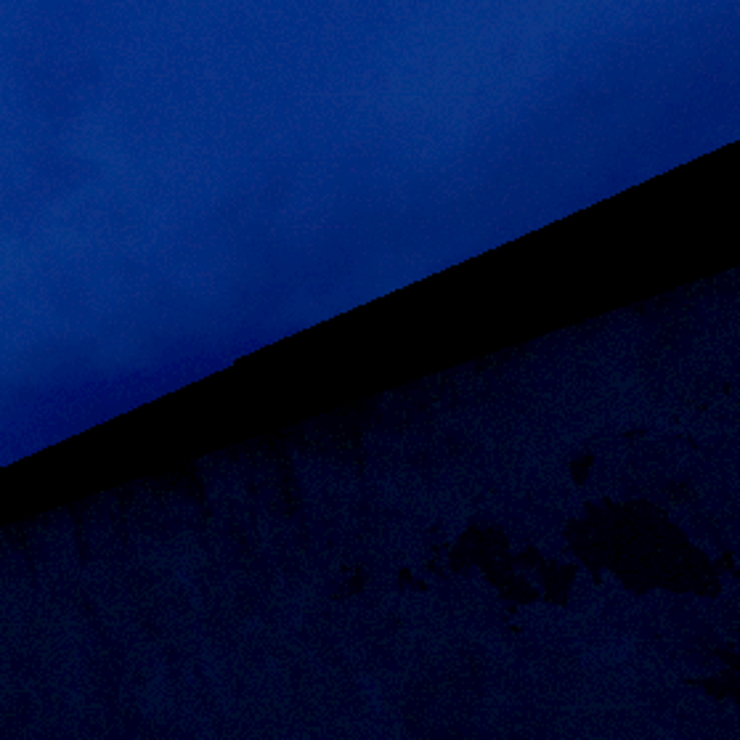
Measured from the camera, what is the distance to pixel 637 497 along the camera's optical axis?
7.94ft

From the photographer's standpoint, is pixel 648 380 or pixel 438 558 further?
pixel 438 558

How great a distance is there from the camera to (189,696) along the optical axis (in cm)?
328

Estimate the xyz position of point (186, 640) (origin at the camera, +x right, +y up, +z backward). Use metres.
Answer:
(-0.74, -1.11, -3.29)

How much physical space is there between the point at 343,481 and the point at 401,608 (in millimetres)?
459

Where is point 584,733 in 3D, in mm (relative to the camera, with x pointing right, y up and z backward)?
(584, -1038, -2473)

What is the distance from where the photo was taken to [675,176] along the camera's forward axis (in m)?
2.31

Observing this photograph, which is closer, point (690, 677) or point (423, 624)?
point (690, 677)

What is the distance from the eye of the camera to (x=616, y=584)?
8.01 ft

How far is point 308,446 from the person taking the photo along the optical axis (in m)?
2.98

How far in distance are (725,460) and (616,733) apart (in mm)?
798

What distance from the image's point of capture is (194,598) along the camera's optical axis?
327 centimetres

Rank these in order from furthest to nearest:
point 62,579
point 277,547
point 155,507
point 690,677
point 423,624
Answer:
point 62,579, point 155,507, point 277,547, point 423,624, point 690,677

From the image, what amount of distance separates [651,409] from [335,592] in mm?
1172

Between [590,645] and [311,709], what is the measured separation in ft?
3.41

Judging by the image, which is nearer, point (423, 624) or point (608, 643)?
point (608, 643)

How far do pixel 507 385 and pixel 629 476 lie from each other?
0.41 metres

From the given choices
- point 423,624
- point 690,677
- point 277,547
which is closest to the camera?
point 690,677

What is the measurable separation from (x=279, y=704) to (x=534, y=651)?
1021 millimetres

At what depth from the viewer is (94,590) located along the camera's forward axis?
11.8 ft

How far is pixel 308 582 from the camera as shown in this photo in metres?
2.97

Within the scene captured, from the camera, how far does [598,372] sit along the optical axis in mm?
2480

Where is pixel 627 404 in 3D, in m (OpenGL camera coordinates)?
(0.65, -0.11, -2.44)
